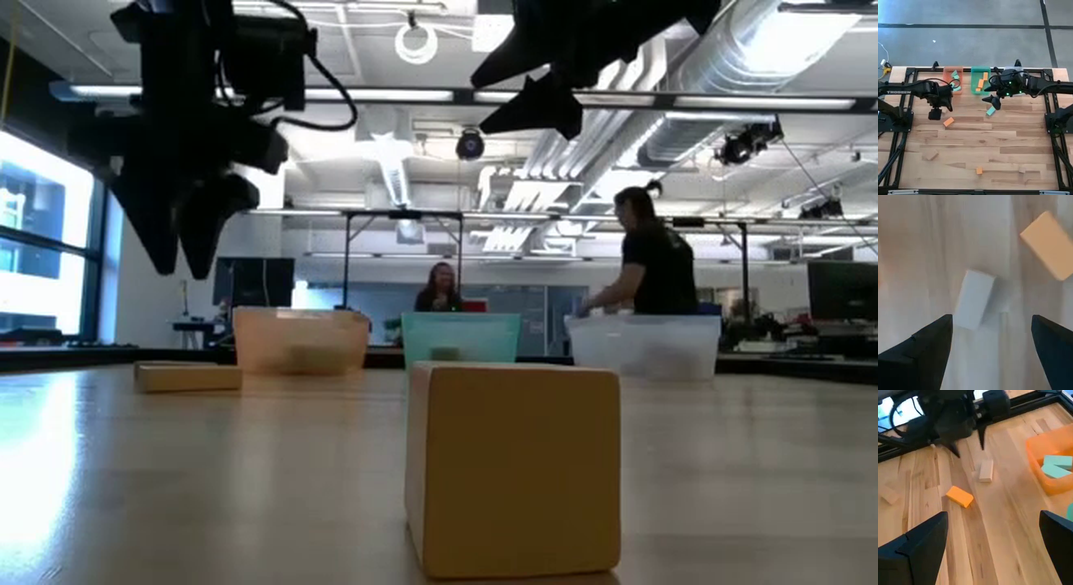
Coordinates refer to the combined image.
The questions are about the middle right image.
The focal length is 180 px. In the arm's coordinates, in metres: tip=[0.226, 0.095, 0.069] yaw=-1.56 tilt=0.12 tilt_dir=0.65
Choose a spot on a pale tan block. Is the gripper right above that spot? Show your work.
Pale tan block: at (1054, 246)
Spot straight below the gripper: (994, 291)
Error right in the image: about 0.053 m
Error up in the image: about 0.045 m
Image right, in the arm's axes = (cos(yaw), sin(yaw)) = (cos(-1.56), sin(-1.56)) = (0.011, -1.000)
Image up, in the arm's axes = (-sin(yaw), cos(yaw)) = (1.000, 0.011)
Move = error right * image right + error up * image up = 0.053 * (0.011, -1.000) + 0.045 * (1.000, 0.011) = (0.046, -0.053) m
Target = tip + move = (0.226, 0.095) + (0.046, -0.053) = (0.272, 0.042) m
Distance to move = sqrt(0.046^2 + (-0.053)^2) = 0.070 m
Lined up (within 0.02 m)? 0.070 >= 0.02, so no
